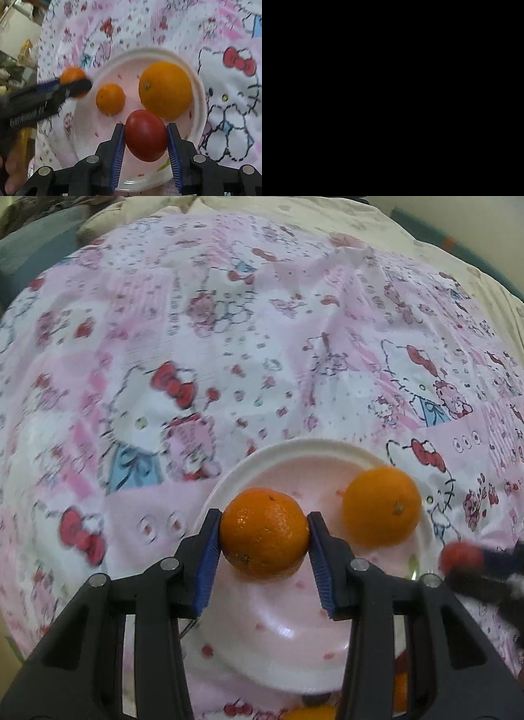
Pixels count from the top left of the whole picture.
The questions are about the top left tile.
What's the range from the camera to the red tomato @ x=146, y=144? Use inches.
4.1 inches
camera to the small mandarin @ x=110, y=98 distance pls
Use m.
0.226 meters
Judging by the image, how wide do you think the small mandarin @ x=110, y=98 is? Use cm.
4.6 centimeters
